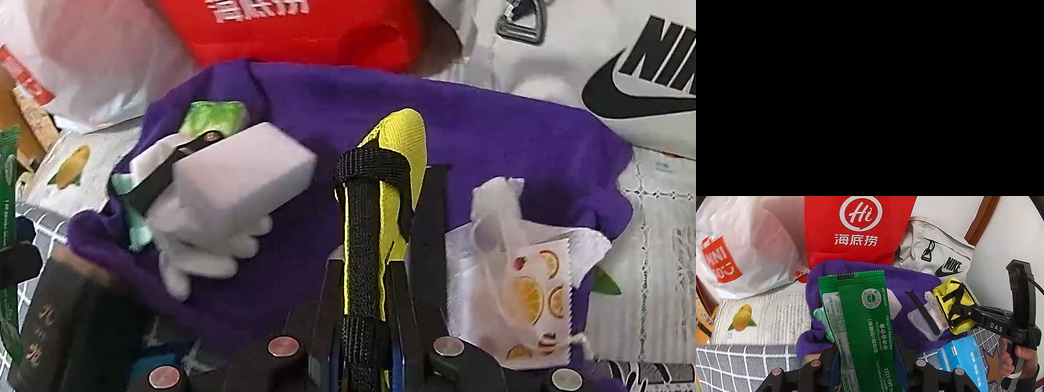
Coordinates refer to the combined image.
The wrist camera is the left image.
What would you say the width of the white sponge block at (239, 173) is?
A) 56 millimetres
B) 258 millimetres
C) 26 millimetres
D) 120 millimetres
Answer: A) 56 millimetres
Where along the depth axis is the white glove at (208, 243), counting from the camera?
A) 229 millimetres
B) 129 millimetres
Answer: A) 229 millimetres
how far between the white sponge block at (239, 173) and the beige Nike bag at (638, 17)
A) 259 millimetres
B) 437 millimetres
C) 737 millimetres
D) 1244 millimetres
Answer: A) 259 millimetres
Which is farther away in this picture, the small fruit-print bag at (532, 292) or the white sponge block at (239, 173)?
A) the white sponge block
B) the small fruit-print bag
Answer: A) the white sponge block
